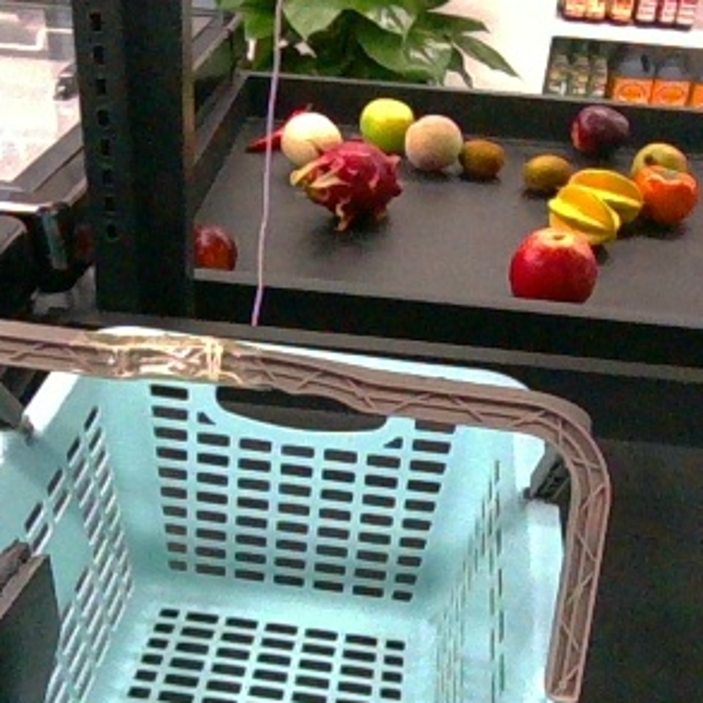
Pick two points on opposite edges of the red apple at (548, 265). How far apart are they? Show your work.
True span ≈ 9.4 cm
Edges: (512, 265), (596, 265)
Apparent span = 596 − 512 = 84 px
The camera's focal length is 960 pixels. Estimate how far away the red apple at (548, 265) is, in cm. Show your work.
Distance = focal length × true span ÷ apparent span = 960 × 9.4 ÷ 84 = 107.4 cm
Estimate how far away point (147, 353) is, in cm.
36.8
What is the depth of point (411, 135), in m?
1.448
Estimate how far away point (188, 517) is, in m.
0.669
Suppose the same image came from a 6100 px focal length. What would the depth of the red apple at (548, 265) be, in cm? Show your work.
Distance = focal length × true span ÷ apparent span = 6100 × 9.4 ÷ 84 = 682.6 cm
